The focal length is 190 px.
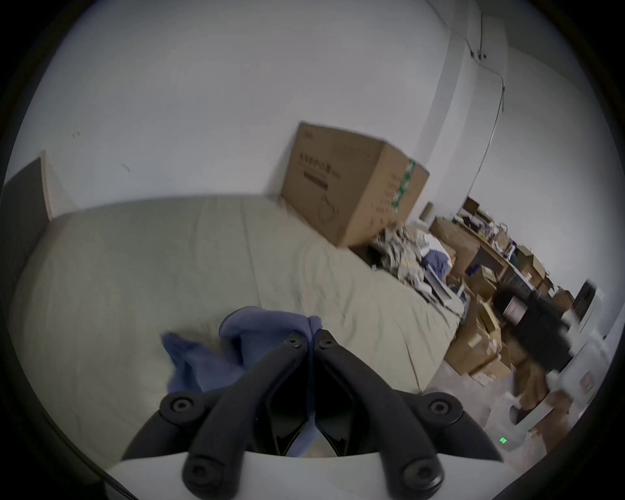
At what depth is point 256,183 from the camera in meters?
0.99

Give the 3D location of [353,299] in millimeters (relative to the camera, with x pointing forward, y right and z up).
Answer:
(538, 123, -149)

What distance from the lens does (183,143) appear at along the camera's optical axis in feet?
2.13

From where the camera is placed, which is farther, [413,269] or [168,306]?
[413,269]

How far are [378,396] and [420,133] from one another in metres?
1.86

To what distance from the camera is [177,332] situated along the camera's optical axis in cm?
28.3

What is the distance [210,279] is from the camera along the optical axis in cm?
42.3

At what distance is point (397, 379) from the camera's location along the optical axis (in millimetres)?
347

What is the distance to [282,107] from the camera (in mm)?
764

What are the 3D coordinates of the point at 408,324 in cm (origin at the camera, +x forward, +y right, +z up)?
(51.0, 30.3, -23.7)

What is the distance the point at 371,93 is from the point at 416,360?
1.41 meters

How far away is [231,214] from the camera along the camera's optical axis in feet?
2.36

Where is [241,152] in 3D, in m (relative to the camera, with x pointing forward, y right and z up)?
(0.834, -0.375, 0.516)

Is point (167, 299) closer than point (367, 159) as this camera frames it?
Yes

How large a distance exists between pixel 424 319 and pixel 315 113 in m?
1.13

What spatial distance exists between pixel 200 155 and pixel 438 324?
1.29 m

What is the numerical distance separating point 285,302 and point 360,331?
21.1 cm

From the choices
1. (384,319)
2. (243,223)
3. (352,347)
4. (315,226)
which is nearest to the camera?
(352,347)

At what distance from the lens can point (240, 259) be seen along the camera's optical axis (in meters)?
0.52

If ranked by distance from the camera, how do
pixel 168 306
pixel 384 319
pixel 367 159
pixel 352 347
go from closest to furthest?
1. pixel 168 306
2. pixel 352 347
3. pixel 384 319
4. pixel 367 159

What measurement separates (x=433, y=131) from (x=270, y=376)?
184.0 centimetres

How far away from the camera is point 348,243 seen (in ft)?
2.55

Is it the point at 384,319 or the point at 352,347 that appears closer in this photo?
the point at 352,347
